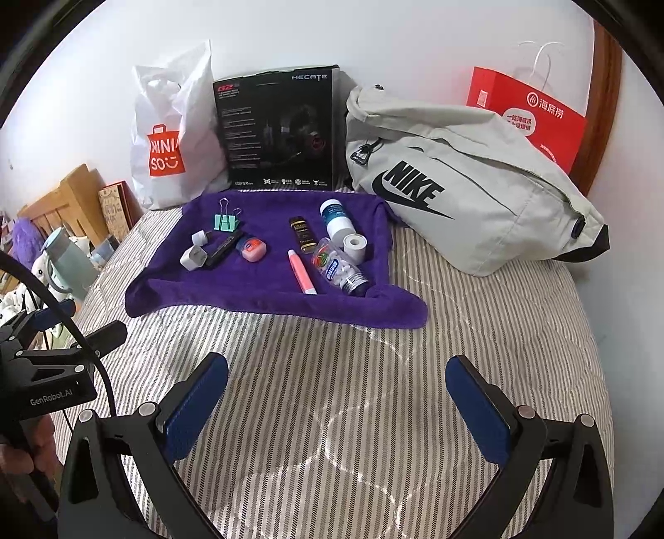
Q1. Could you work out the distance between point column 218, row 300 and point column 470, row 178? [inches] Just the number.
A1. 13.2

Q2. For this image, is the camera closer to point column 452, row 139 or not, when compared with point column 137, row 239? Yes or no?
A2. yes

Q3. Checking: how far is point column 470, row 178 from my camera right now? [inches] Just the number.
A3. 10.3

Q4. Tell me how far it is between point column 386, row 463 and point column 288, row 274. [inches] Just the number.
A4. 9.7

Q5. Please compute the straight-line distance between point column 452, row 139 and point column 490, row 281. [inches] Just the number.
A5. 8.2

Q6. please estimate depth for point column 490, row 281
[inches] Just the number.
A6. 12.8

